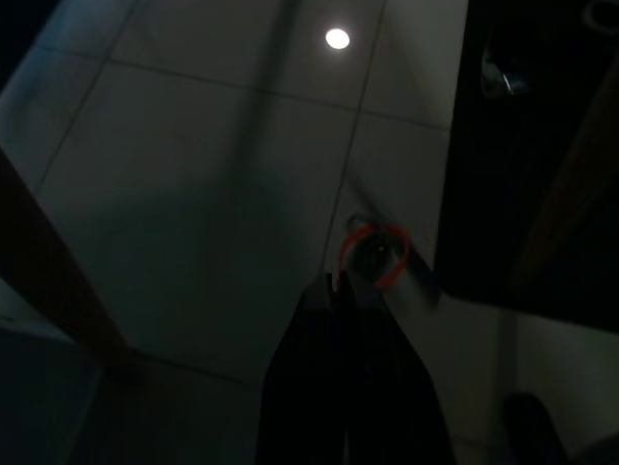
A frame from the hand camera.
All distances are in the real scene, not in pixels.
Determine the distance from the spot at pixel <277, 50> to the spot at pixel <130, 210>.
Answer:
0.467 m
From the camera, how far is the spot at pixel <215, 171>?
Answer:
0.818 m
closer one? the spot at pixel <422, 254> / the spot at pixel <153, 78>
Answer:
the spot at pixel <422, 254>
What's the range from the camera to the spot at pixel <86, 62>?
Answer:
0.894 m
